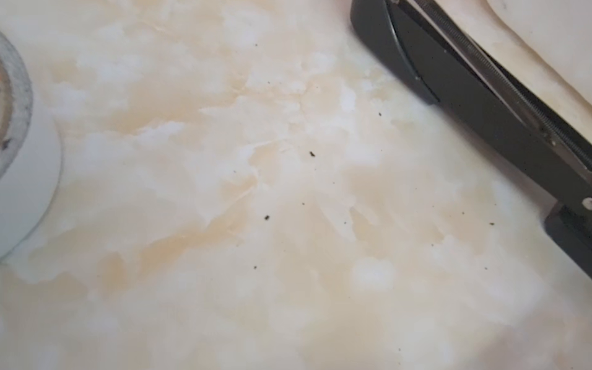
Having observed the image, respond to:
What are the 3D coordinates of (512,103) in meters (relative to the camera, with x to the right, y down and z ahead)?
(0.094, -0.033, 0.171)

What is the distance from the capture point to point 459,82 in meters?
0.182

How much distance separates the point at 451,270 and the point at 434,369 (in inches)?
1.52

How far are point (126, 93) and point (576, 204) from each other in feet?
0.615

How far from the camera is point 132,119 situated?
17.5 cm

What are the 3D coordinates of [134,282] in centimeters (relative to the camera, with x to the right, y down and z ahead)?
(-5.0, 3.0, 14.2)

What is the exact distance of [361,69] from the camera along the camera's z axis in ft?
0.678

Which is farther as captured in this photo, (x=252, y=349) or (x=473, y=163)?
(x=473, y=163)

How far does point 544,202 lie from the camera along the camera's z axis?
0.594 ft

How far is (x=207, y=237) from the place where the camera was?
0.153 meters

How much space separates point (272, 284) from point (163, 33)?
0.372 ft

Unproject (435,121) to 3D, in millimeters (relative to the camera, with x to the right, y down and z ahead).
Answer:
(67, -28, 197)

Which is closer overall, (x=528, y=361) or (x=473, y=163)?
(x=528, y=361)

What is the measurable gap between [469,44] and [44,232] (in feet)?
0.566

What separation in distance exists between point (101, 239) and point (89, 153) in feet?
0.104

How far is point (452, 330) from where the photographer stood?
0.144 metres

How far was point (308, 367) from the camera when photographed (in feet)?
0.437

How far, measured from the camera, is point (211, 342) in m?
0.135

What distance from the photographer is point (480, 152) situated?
19.1 cm

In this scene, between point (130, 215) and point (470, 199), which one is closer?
point (130, 215)

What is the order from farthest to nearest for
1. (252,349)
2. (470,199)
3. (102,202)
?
(470,199)
(102,202)
(252,349)

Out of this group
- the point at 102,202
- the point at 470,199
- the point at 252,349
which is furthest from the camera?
the point at 470,199

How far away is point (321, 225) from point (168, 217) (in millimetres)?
53
